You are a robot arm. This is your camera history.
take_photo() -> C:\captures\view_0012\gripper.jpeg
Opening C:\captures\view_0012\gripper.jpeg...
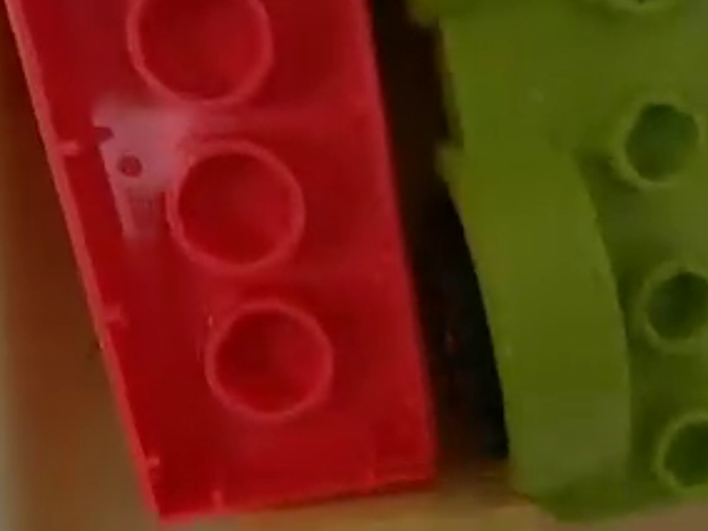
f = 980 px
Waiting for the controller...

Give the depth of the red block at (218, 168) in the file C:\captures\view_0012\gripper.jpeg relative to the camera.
9.9cm
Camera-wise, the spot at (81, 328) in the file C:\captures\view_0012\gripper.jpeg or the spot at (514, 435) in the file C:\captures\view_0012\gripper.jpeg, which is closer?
the spot at (514, 435) in the file C:\captures\view_0012\gripper.jpeg
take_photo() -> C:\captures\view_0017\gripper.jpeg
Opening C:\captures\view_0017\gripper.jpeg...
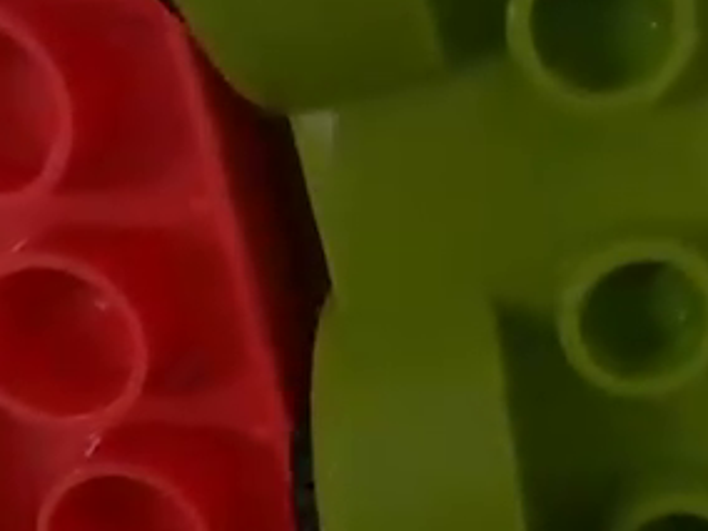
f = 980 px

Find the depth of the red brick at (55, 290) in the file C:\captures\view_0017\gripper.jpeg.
7.2cm
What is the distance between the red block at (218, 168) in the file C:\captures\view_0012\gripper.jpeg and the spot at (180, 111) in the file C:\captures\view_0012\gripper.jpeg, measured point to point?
0.6cm
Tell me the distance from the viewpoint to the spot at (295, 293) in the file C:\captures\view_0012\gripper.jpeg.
10.1cm
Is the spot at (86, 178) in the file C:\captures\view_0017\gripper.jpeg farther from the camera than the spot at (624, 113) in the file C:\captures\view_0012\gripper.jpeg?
no
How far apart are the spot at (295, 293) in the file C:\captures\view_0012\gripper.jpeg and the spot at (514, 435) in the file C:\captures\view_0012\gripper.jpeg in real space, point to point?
2.7cm
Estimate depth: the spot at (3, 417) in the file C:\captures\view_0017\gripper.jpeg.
7.8cm
